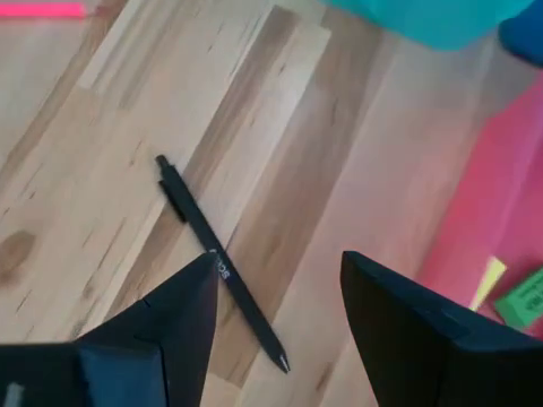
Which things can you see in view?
I can see a black pen, a pink container with a green block and something yellow in it, a teal object, a dark blue object, a bright pink strip and my gripper fingers.
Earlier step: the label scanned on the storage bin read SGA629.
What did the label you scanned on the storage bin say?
The storage bin's label read SGA629.
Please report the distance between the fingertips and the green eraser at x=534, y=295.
196 mm.
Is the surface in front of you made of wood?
Yes, the surface looks like wood made up of strips in different tones.
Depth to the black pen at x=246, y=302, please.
211 mm.
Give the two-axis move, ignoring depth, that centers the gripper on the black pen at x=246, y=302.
13 mm left; 71 mm down.
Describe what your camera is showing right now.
A black pen lies on a wooden surface between two dark gripper fingers, with a bright pink container holding small items on the right and a teal object at the top.
